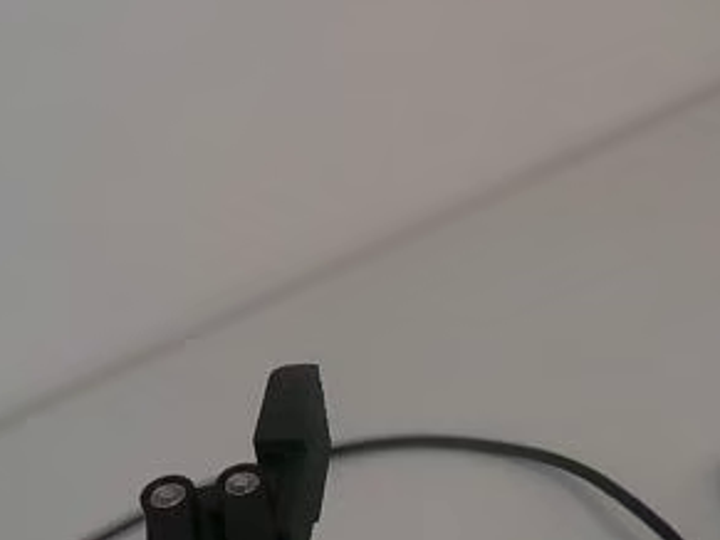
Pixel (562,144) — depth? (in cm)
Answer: About 58.9cm
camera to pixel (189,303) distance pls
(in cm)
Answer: About 50.3cm
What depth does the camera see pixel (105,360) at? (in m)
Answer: About 0.492m
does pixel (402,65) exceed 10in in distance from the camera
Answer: Yes
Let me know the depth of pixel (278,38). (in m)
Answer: About 0.481m
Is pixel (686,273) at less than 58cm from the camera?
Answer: Yes
